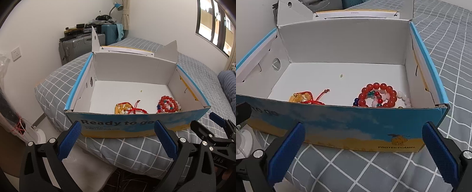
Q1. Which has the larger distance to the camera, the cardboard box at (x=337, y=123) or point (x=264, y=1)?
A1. point (x=264, y=1)

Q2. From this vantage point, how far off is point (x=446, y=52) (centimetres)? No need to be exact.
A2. 40 cm

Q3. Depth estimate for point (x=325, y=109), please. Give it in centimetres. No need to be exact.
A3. 14 cm

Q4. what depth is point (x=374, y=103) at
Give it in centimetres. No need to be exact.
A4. 26 cm

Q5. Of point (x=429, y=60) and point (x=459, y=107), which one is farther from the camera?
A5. point (x=459, y=107)

